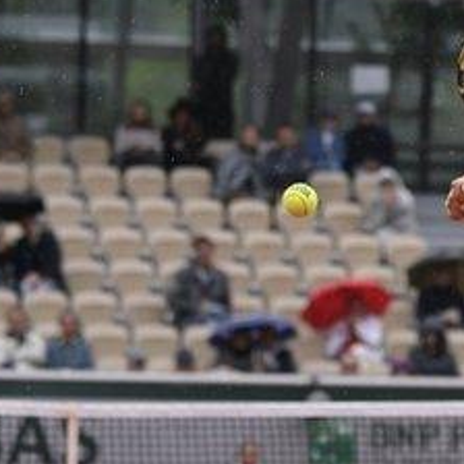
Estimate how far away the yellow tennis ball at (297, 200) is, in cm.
722.1
